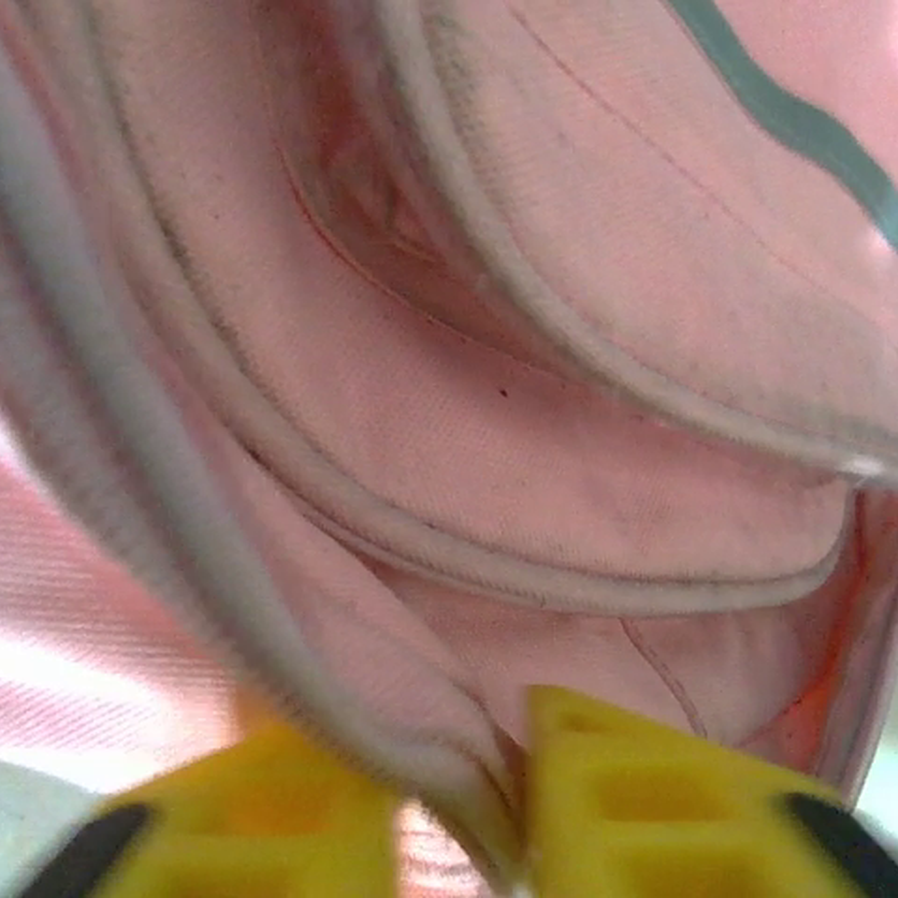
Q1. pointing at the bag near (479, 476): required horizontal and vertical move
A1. Right 0.1 inches / up 0.9 inches.

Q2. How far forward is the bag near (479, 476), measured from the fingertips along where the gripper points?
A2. 0.9 inches.

